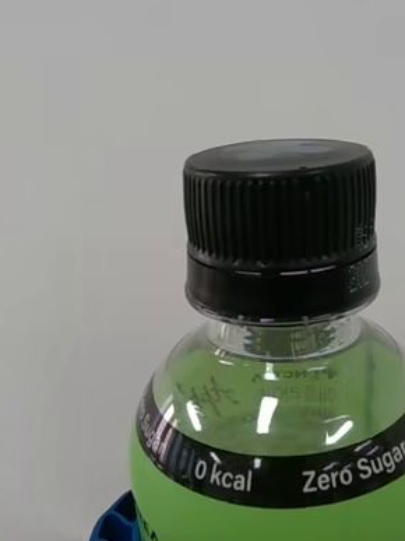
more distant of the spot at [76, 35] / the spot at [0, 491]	The spot at [0, 491]
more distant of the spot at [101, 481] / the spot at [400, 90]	The spot at [101, 481]
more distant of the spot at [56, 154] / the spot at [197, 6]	The spot at [56, 154]
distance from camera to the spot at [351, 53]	11 inches
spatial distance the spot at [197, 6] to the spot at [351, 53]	3 inches
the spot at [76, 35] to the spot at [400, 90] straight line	7 inches
